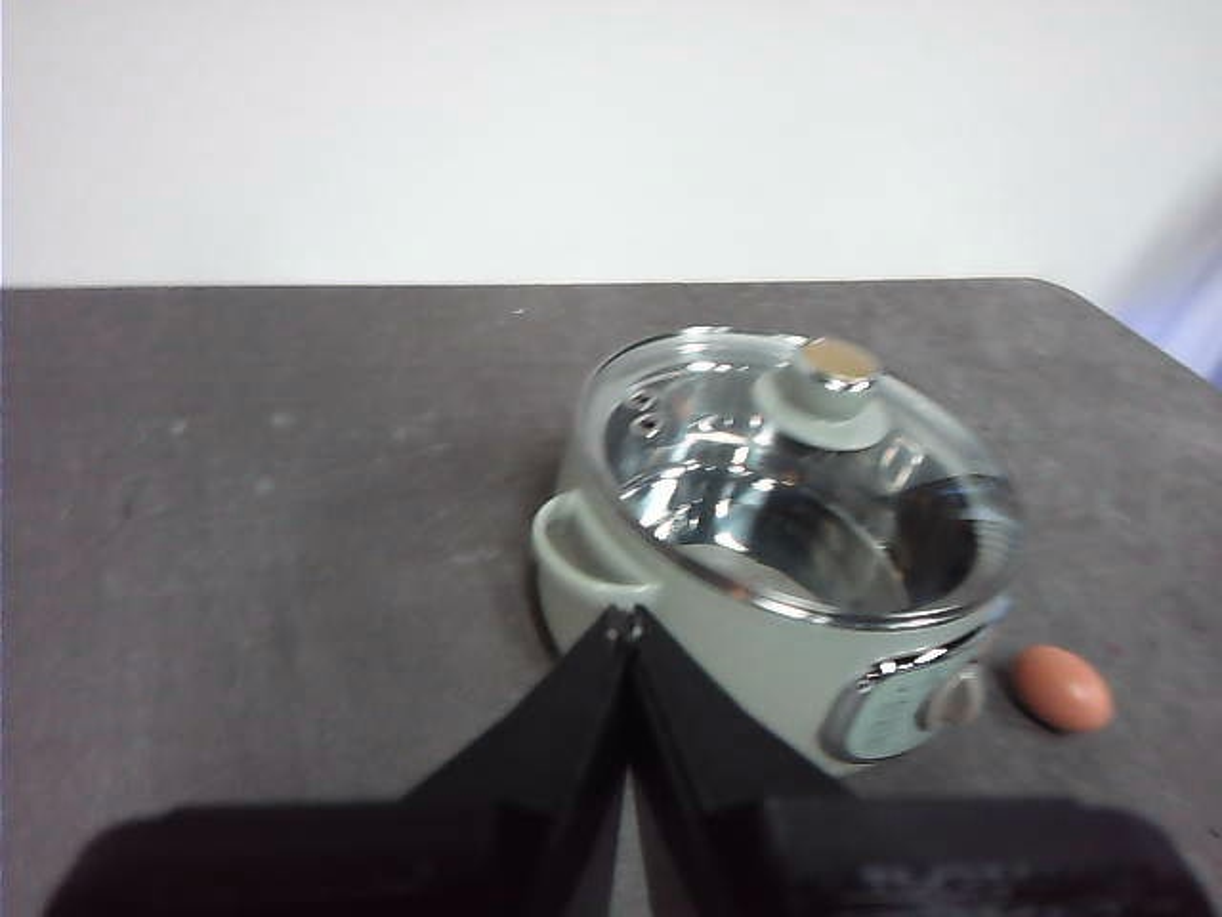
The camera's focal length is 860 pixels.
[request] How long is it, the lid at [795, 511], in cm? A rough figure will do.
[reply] 23 cm
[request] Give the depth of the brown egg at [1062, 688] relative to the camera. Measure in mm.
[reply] 510 mm
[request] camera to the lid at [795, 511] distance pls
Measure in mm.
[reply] 545 mm
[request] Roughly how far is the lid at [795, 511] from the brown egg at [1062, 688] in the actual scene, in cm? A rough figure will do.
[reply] 18 cm
